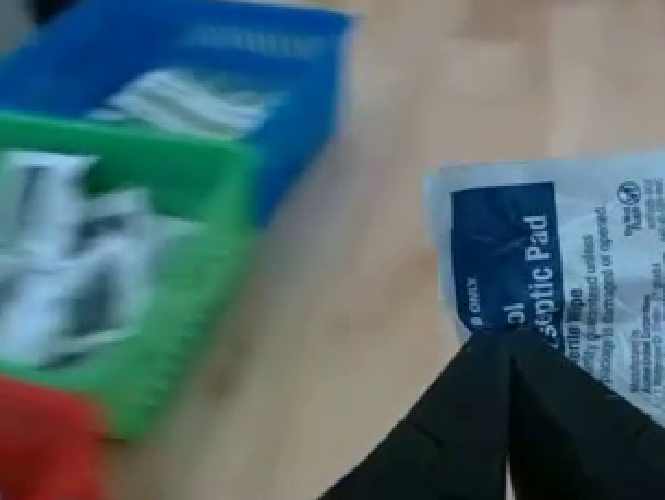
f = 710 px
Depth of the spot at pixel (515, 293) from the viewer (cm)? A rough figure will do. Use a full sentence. The estimated depth of the spot at pixel (515, 293) from the camera is 11 centimetres.
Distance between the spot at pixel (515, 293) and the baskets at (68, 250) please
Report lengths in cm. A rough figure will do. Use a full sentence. In the real scene, the spot at pixel (515, 293) and the baskets at (68, 250) are separated by 23 centimetres, point to point.
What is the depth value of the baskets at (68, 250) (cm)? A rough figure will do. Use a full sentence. The distance between the lens and the baskets at (68, 250) is 29 centimetres.
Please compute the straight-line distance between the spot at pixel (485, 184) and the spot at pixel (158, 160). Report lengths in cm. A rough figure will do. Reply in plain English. Straight-line distance, the spot at pixel (485, 184) to the spot at pixel (158, 160): 21 centimetres.
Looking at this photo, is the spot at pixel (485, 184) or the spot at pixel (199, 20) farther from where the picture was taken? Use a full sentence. From the camera's viewpoint, the farther of the spot at pixel (485, 184) and the spot at pixel (199, 20) is the spot at pixel (199, 20).
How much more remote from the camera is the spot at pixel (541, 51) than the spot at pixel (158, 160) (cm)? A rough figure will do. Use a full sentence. Taking the spot at pixel (158, 160) as the reference, the spot at pixel (541, 51) is farther away by 11 centimetres.
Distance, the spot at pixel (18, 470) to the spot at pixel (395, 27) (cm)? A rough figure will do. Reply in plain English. Straight-line distance, the spot at pixel (18, 470) to the spot at pixel (395, 27): 33 centimetres.
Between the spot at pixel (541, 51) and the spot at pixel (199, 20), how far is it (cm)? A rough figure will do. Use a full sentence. The distance from the spot at pixel (199, 20) to the spot at pixel (541, 51) is 19 centimetres.
